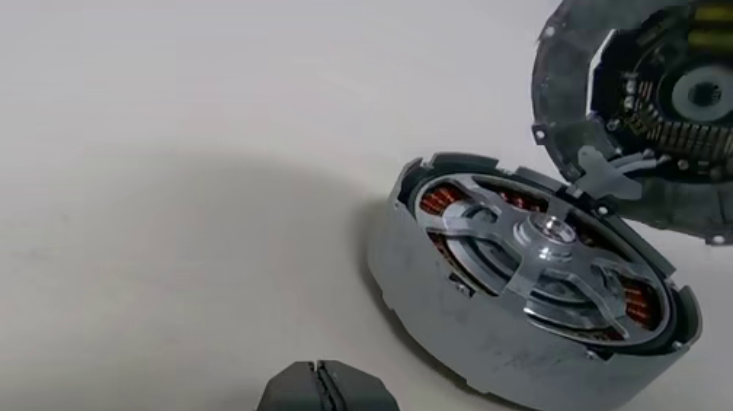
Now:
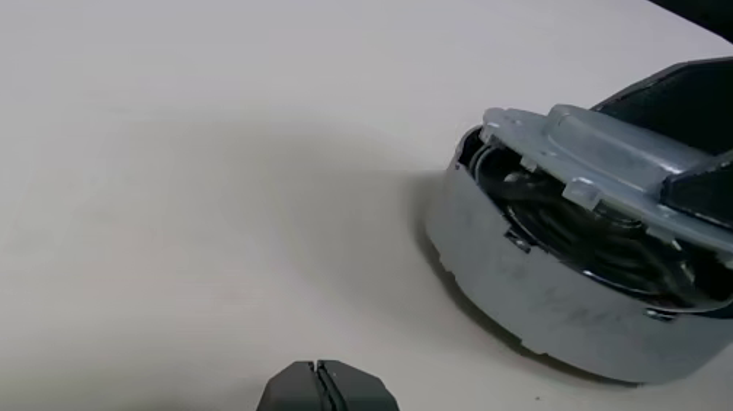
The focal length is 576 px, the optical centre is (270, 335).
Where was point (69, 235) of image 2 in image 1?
[5, 283]
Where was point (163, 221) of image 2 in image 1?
[104, 265]
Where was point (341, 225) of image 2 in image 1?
[285, 263]
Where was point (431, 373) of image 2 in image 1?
out of view
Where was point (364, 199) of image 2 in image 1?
[308, 236]
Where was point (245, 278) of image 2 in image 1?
[187, 322]
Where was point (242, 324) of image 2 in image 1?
[184, 371]
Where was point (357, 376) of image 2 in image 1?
on the gripper
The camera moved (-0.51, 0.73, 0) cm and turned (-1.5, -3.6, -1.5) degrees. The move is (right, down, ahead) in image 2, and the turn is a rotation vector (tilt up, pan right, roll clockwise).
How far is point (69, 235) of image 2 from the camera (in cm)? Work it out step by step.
Match in image 1: (5, 283)
Lens distortion: small
With the camera's turn undone = (5, 283) rotated by (1.5, 3.6, 1.5) degrees = (49, 263)
Parallax in y = 263 - 235 = 28 px
Pixels from centre = 263 - 335 = -72 px
Depth = (focal length * move down - pixels from centre * move ahead) / parallax = (576 * 0.73 - (-72) * 0) / 28 = (420.48 - 0) / 28 = 420.48 / 28 = 15.0 cm
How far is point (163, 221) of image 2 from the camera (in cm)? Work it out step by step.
Match in image 1: (104, 265)
Lens distortion: small
With the camera's turn undone = (104, 265) rotated by (1.5, 3.6, 1.5) degrees = (144, 247)
Parallax in y = 247 - 221 = 26 px
Pixels from centre = 247 - 335 = -88 px
Depth = (focal length * move down - pixels from centre * move ahead) / parallax = (576 * 0.73 - (-88) * 0) / 26 = (420.48 - 0) / 26 = 420.48 / 26 = 16.2 cm
